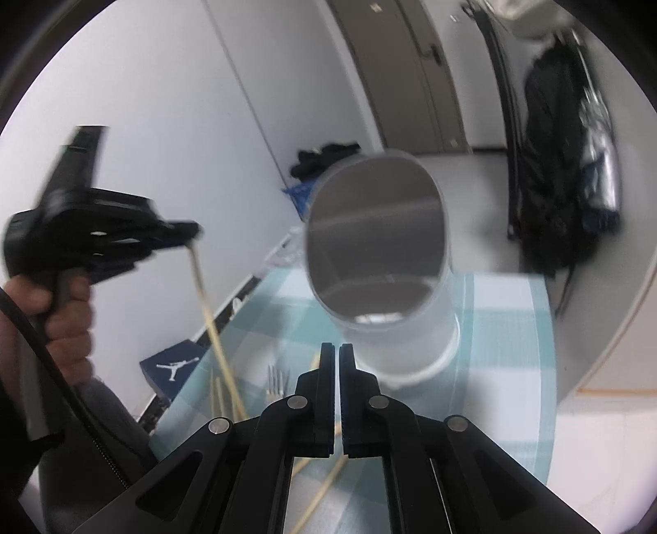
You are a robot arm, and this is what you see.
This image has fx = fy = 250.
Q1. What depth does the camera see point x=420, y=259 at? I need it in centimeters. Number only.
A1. 19.2

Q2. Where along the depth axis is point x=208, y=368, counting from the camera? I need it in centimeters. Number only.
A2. 30.8

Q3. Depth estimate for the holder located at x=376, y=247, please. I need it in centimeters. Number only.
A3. 20.1

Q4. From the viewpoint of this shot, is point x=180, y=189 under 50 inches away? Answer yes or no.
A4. Yes

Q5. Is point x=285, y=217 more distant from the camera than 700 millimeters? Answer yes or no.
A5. Yes

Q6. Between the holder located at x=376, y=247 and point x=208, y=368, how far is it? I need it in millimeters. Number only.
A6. 276

